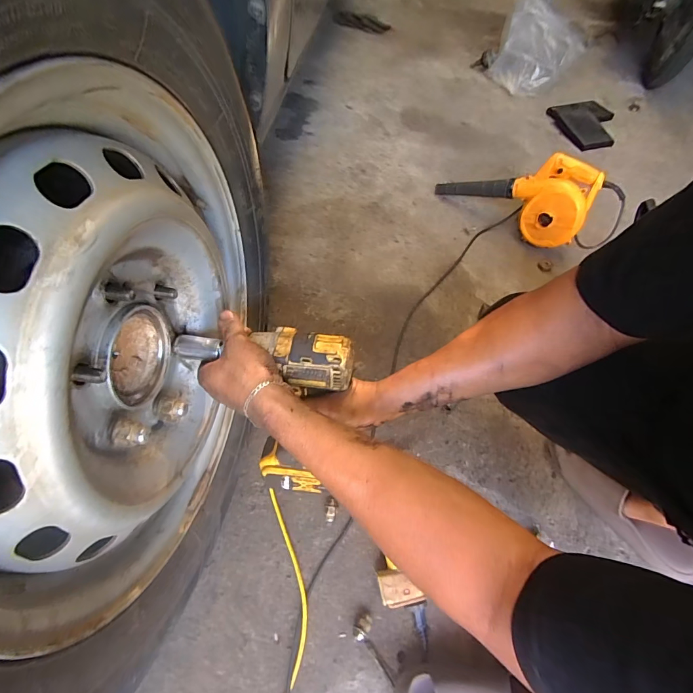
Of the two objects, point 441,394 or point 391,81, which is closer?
point 441,394

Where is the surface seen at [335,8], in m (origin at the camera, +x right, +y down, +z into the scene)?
(-0.054, -1.613, 1.856)

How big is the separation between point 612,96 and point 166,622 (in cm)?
221.4

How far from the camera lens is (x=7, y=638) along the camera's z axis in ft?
0.673

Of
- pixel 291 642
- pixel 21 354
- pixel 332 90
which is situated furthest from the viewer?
pixel 332 90

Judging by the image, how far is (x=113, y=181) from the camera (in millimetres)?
261

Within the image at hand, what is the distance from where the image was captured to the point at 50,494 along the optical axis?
22.1 cm

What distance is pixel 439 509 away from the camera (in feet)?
0.890

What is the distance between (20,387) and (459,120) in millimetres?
1584

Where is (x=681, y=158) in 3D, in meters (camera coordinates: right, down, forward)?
(1.092, -0.607, 1.245)

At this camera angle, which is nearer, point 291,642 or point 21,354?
point 21,354

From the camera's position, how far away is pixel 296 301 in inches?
34.92

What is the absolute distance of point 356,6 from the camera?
1946mm

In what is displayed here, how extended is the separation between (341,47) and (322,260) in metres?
1.298

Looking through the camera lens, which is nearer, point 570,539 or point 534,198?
point 570,539

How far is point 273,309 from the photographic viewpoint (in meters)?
0.871

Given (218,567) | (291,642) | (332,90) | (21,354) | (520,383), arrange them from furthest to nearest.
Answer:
(332,90)
(218,567)
(291,642)
(520,383)
(21,354)

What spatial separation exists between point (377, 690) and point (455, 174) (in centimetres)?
130.4

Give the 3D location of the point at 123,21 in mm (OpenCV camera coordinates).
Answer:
(-133, -193, 229)

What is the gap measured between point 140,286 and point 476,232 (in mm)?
934

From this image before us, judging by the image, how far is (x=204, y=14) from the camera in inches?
12.32

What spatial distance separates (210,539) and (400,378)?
32.0 cm

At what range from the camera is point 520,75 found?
58.63 inches
